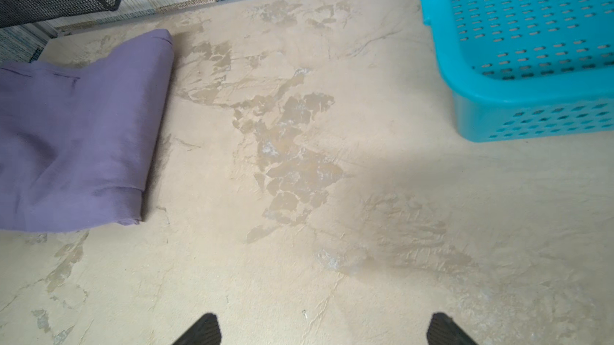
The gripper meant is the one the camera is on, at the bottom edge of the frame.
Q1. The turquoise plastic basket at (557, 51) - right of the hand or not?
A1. Yep.

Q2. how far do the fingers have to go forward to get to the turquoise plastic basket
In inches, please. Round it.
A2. Roughly 8 inches.

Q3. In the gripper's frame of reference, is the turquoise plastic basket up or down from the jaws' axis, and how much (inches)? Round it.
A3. Up: 4 inches.

